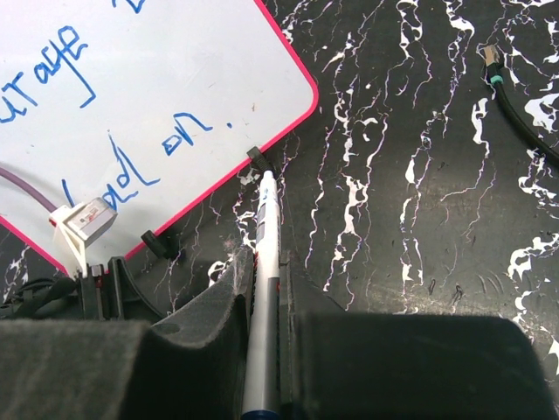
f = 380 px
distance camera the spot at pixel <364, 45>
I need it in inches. Its depth is about 17.9in.
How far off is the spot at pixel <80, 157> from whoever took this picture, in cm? Close to 38.8cm.
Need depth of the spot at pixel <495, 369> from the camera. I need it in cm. About 3.1cm from the camera.
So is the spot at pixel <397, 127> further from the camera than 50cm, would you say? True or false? false
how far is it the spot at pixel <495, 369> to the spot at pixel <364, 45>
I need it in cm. It's about 48.1cm.
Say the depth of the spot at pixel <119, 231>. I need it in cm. About 42.2cm from the camera.
